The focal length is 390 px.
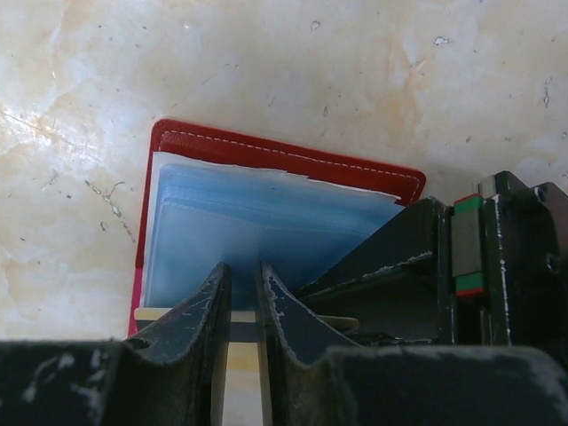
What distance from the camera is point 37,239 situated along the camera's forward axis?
0.13 metres

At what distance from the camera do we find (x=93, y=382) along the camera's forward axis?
0.03 metres

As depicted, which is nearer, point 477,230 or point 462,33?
point 477,230

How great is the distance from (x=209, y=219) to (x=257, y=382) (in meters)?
0.09

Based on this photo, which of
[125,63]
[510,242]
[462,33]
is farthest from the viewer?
[462,33]

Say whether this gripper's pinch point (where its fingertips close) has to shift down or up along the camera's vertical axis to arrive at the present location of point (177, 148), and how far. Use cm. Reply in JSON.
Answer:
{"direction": "up", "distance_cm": 4.4}

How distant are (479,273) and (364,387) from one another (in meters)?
0.08

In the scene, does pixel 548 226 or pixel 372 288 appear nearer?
pixel 548 226

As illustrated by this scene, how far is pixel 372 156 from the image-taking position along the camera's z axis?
5.95 inches

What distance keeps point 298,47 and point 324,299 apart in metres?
0.09

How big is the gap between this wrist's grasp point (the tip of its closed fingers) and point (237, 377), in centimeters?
6.6

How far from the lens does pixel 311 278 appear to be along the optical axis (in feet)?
0.51

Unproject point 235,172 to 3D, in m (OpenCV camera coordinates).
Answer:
(-0.017, -0.014, 0.135)

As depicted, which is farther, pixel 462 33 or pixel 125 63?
pixel 462 33

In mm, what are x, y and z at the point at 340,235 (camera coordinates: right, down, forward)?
(21, 9, 151)

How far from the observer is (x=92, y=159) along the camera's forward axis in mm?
128

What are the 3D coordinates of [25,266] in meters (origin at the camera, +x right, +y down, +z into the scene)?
(-0.098, 0.020, 0.137)

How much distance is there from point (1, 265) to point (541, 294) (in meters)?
0.17

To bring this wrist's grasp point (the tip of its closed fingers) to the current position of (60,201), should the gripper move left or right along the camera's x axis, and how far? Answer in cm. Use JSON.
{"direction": "left", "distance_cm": 6.4}

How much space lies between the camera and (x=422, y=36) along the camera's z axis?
0.452ft

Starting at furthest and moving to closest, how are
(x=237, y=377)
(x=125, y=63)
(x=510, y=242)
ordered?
(x=237, y=377) → (x=125, y=63) → (x=510, y=242)

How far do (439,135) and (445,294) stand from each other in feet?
0.24

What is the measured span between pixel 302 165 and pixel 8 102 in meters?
0.10

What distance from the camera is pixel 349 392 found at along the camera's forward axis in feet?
0.11

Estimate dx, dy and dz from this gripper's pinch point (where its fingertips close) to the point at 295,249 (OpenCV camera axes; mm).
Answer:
(20, -7, 2)

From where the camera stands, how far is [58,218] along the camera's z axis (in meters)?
0.13

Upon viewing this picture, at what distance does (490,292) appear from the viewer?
0.314 feet
